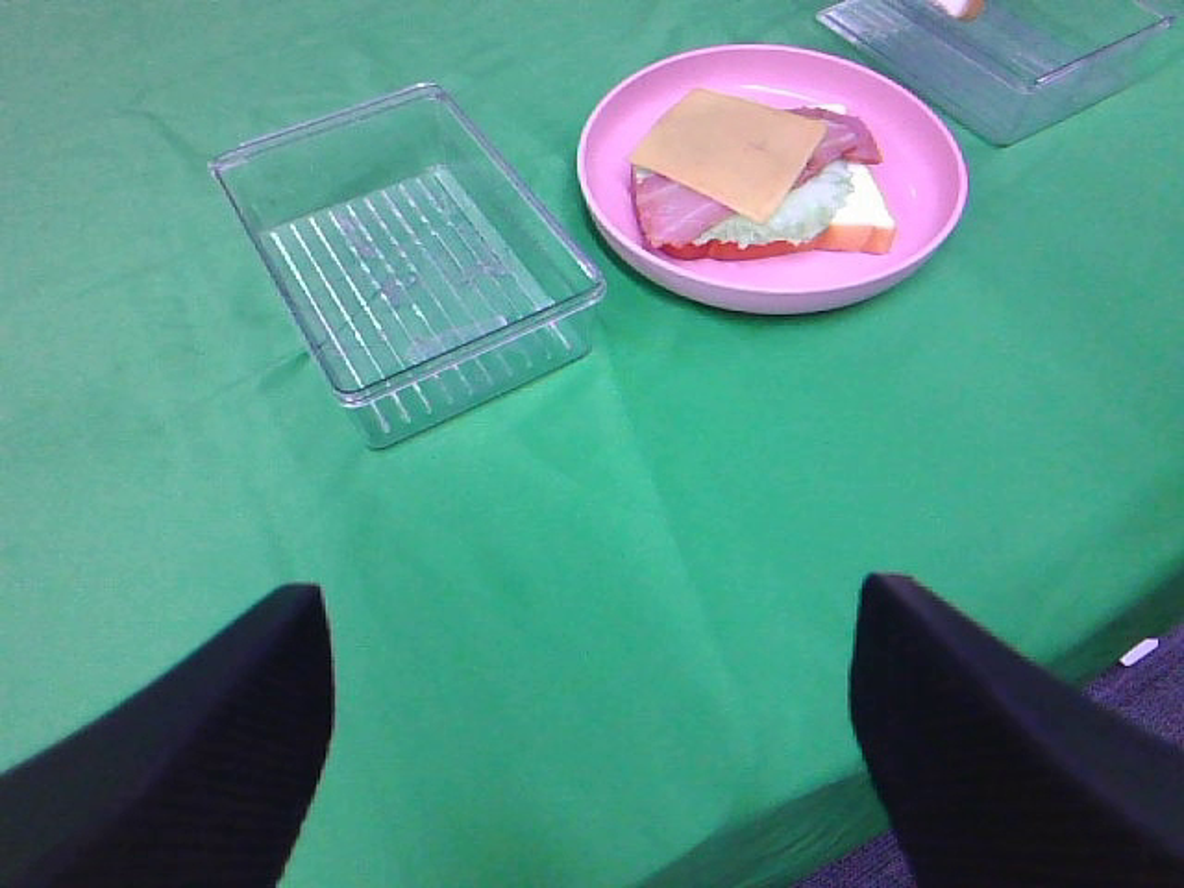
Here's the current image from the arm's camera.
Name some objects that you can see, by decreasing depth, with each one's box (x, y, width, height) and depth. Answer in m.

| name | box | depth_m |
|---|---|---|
| clear plastic tray | [818, 0, 366, 144] | 0.603 |
| pink plate | [577, 44, 391, 270] | 0.517 |
| sandwich | [631, 89, 266, 172] | 0.491 |
| clear plastic tray | [211, 83, 394, 365] | 0.491 |

